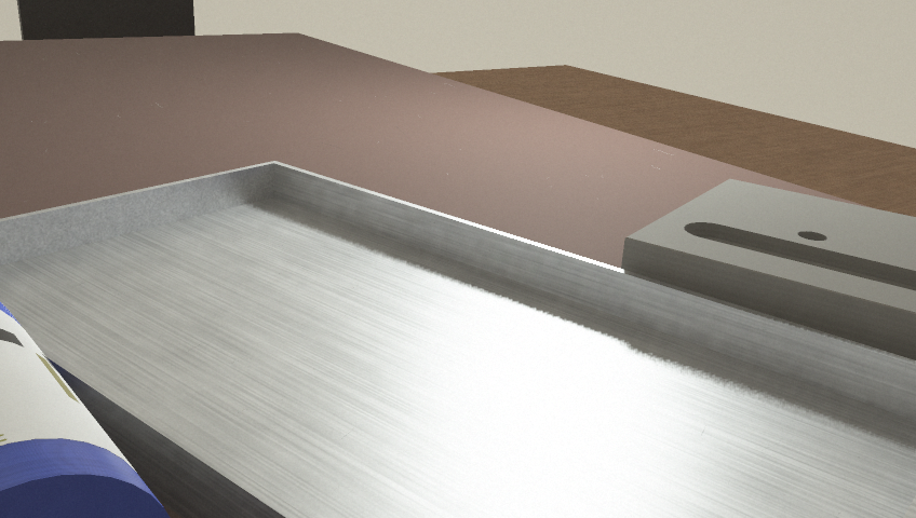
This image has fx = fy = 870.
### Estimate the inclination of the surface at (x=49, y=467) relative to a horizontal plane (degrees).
11°

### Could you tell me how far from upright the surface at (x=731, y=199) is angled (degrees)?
90°

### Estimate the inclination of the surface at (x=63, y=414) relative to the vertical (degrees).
57°

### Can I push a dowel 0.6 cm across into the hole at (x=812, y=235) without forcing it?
Yes

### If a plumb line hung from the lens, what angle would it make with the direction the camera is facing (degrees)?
69°

